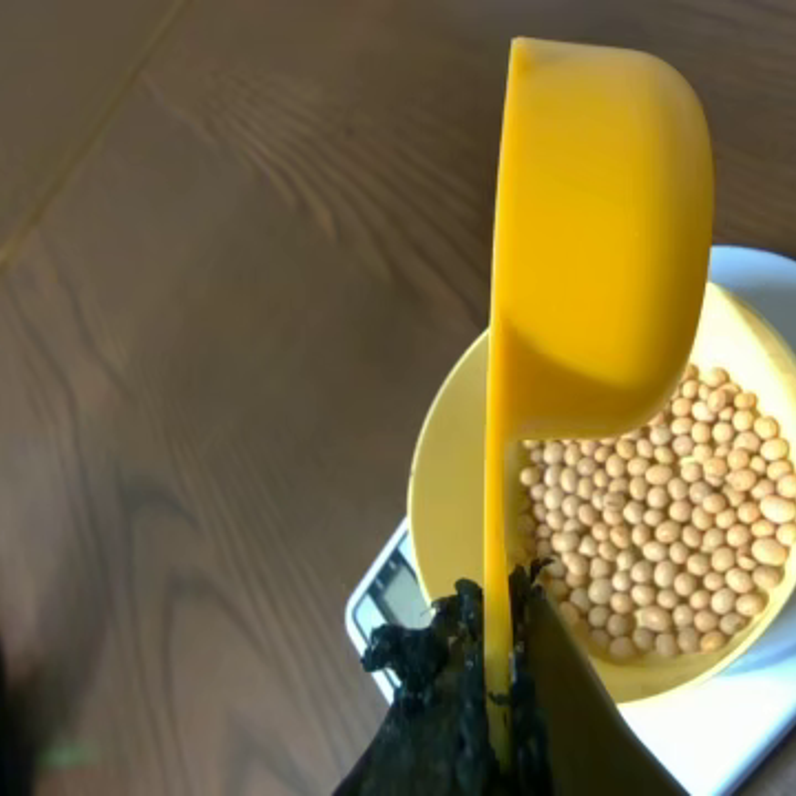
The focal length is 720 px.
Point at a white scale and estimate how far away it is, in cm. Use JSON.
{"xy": [710, 730], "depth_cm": 20.6}
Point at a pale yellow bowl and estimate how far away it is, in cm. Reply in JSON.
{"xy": [441, 472], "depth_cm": 22.8}
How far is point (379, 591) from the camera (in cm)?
30.1
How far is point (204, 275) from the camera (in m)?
0.526
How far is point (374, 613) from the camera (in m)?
0.299
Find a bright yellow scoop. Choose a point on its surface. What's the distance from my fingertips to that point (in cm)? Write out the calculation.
Where the fingertips would meet: pixel (473, 657), depth ~ 9.5 cm
Bright yellow scoop: pixel (606, 153), depth ~ 9.2 cm
Ahead = object depth - fingertip depth = 9.2 - 9.5 = -0.3 cm
Right of the fingertips ~ 1.7 cm
Down from the fingertips ~ -6.6 cm
Distance = sqrt(ahead**2 + right**2 + down**2) = sqrt((-0.3)**2 + 1.7**2 + (-6.6)**2) = 6.8 cm
